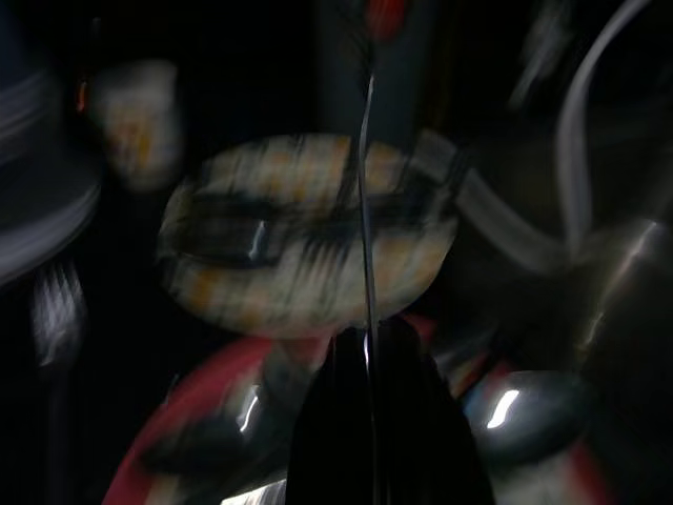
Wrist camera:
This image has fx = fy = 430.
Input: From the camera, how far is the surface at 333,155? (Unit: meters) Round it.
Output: 0.34 m
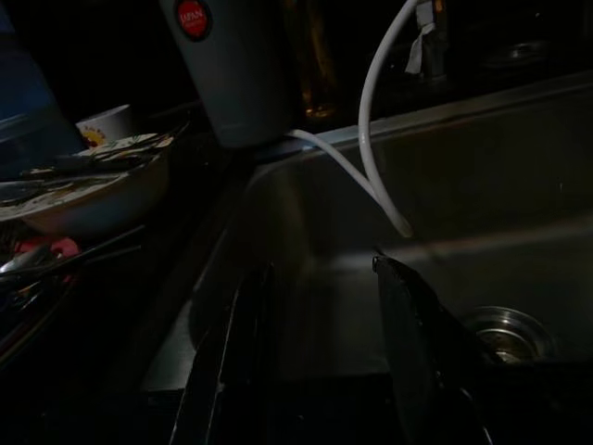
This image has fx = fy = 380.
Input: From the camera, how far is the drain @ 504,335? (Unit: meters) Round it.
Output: 0.41 m
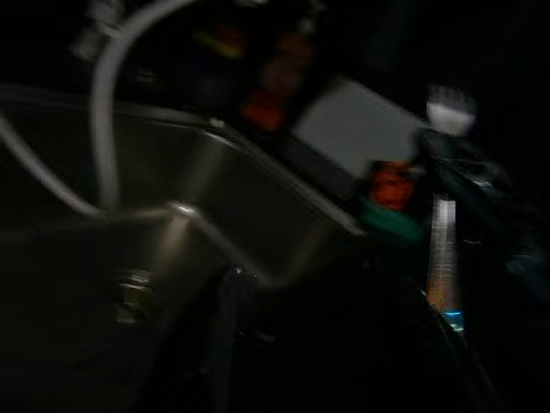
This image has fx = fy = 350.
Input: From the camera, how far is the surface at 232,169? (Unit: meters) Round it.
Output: 0.65 m
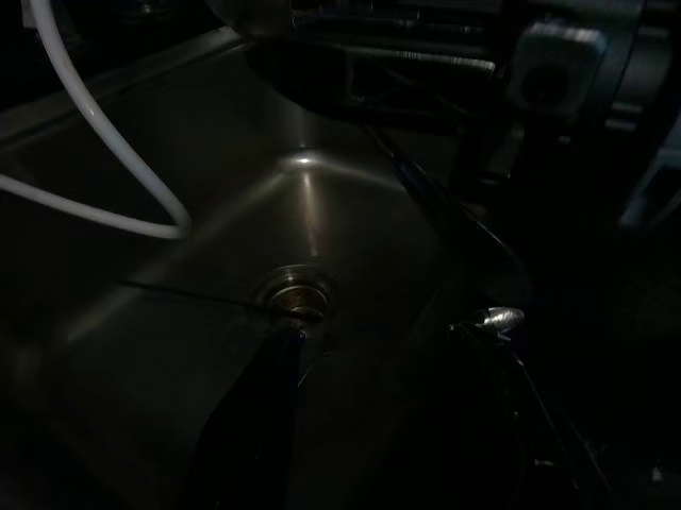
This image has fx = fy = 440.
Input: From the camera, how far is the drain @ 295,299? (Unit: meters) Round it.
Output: 0.43 m
